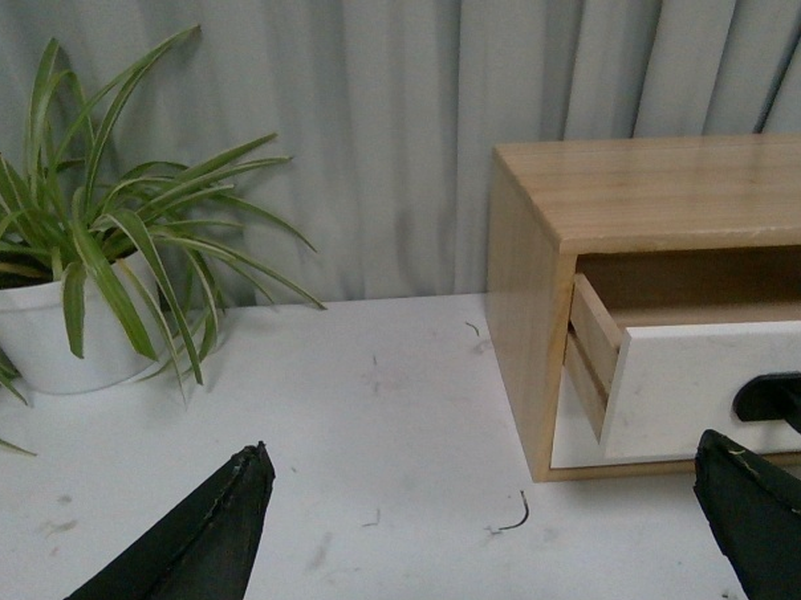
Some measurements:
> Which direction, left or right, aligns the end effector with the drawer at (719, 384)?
right
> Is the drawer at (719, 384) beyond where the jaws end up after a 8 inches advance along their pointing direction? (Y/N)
N
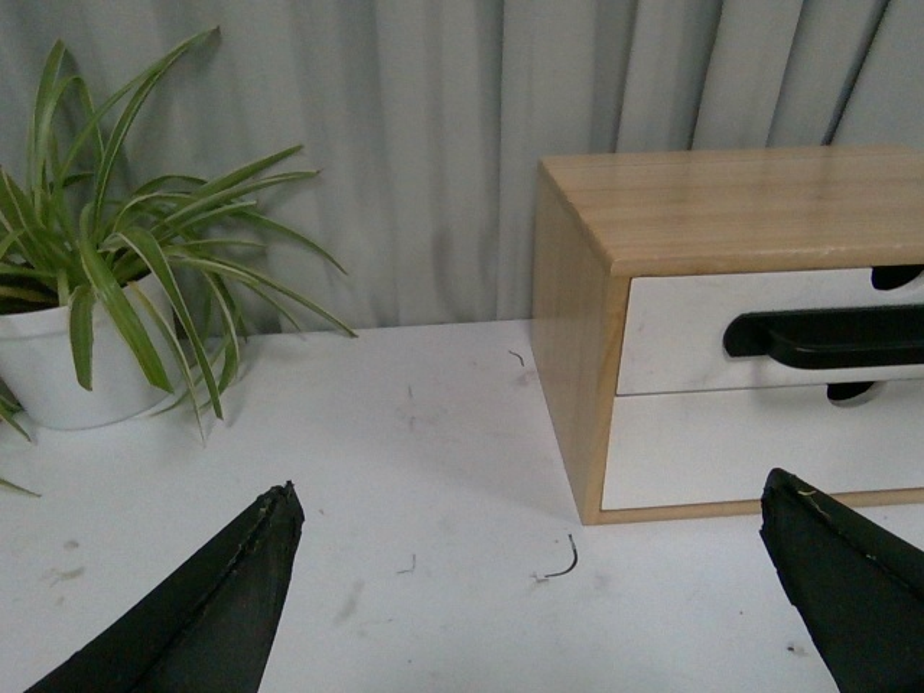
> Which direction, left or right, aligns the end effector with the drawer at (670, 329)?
right
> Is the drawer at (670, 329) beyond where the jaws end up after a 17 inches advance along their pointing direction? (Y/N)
N
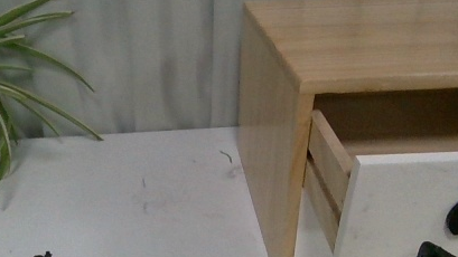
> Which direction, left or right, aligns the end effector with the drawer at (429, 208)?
right
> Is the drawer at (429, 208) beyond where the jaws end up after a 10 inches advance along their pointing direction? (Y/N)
N
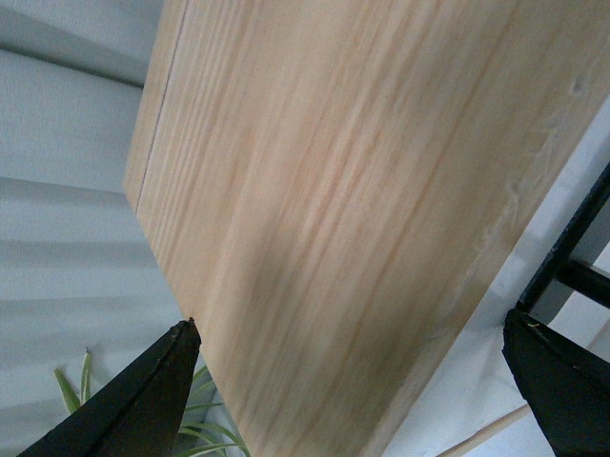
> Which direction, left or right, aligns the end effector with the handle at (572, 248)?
right
